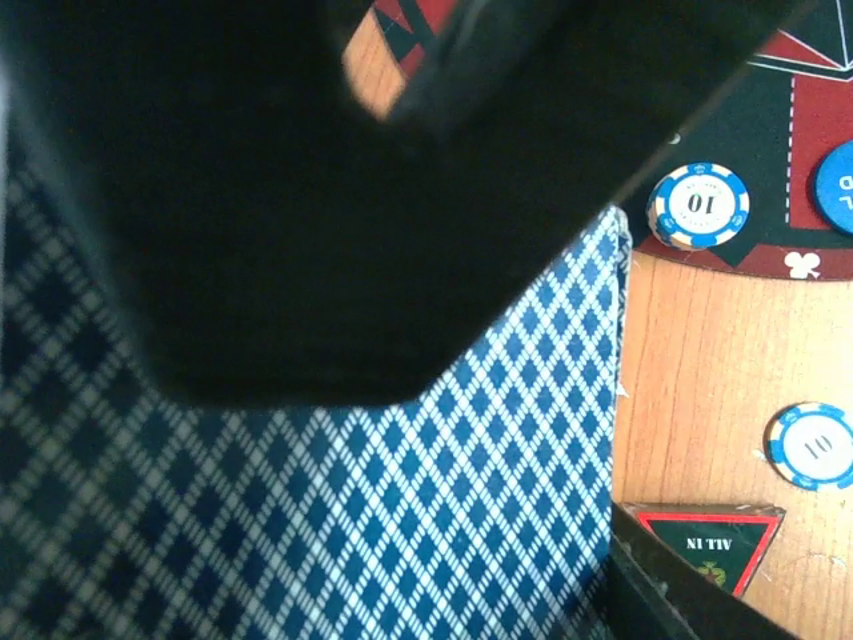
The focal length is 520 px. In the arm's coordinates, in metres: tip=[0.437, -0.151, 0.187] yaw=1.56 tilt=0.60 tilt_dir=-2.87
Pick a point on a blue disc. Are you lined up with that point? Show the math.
Blue disc: pixel (833, 183)
Spot straight below the gripper: (429, 512)
Error right in the picture ≈ 0.162 m
Error up in the picture ≈ 0.118 m
Picture right, in the arm's axes = (cos(yaw), sin(yaw)) = (cos(1.56), sin(1.56)) = (0.011, 1.000)
Picture up, in the arm's axes = (-sin(yaw), cos(yaw)) = (-1.000, 0.011)
Move = error right × picture right + error up × picture up = 0.162 × (0.011, 1.000) + 0.118 × (-1.000, 0.011) = (-0.116, 0.163) m
Goal = tip + move = (0.437, -0.151) + (-0.116, 0.163) = (0.321, 0.012) m
Distance to move = √((-0.116)² + 0.163²) = 0.200 m
Lined up (within 0.02 m)? 0.200 ≥ 0.02, so no
